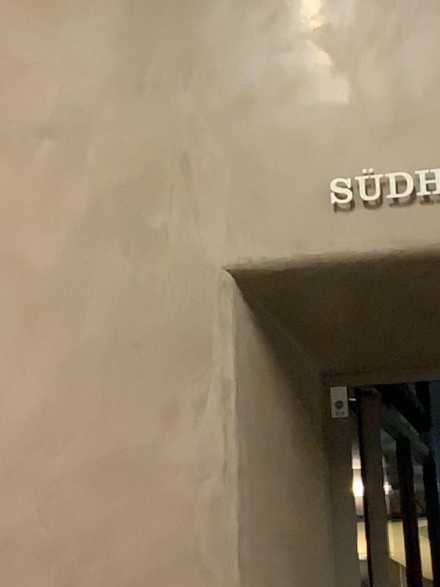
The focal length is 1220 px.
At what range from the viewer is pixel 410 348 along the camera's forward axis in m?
3.61

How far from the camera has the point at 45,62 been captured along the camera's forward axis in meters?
3.60

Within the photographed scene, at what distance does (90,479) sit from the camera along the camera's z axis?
3.23 m

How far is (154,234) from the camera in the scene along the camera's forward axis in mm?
3383

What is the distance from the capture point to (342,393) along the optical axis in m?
3.75

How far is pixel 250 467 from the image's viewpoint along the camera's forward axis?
10.9ft

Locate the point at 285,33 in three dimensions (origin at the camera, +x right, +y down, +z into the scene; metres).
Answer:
(0.19, -0.75, 3.45)

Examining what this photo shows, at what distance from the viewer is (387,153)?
3290 mm

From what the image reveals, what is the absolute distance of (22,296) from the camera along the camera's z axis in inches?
135

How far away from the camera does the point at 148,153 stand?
11.3ft
